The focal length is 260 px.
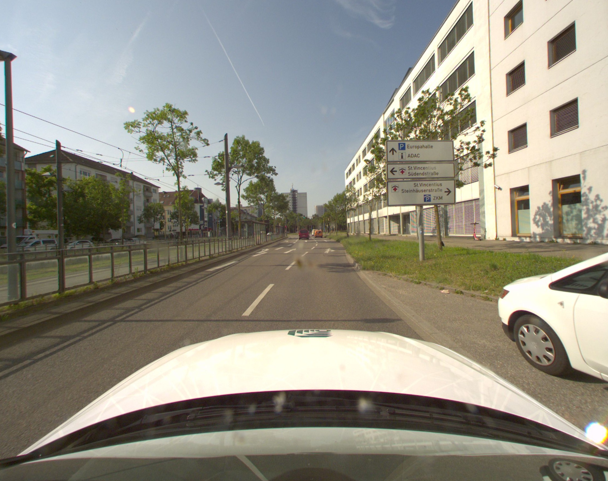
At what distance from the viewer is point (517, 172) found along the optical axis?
15302 millimetres

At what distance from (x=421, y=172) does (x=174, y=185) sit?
10.8 m

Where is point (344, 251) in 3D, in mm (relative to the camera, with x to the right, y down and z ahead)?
(2933, 790, 19025)

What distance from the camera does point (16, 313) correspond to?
14.7 feet

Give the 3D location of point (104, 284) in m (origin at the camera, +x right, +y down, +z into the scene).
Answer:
(-4.92, 1.07, 6.61)

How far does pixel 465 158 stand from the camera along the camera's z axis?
11.5m

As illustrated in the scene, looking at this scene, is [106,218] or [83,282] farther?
[106,218]

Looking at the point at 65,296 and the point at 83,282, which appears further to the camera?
the point at 83,282

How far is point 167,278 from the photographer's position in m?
8.26

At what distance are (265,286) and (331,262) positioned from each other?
627 cm

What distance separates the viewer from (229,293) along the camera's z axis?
6.69 m

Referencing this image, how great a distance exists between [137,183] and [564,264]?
76.5 m

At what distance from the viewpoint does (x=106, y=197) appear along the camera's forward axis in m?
35.7

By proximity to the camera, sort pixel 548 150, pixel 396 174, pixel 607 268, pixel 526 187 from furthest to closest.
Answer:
1. pixel 526 187
2. pixel 548 150
3. pixel 396 174
4. pixel 607 268

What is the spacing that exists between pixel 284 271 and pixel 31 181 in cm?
4994

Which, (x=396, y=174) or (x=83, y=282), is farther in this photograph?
(x=396, y=174)

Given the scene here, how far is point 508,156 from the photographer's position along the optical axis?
15908 millimetres

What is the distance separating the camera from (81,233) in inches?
1760

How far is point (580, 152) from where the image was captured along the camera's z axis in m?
11.7

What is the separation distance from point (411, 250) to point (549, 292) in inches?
428

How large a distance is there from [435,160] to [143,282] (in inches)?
429

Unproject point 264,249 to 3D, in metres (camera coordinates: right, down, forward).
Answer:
(-3.38, 0.74, 22.83)

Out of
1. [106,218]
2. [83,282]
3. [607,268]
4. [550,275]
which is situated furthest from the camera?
[106,218]
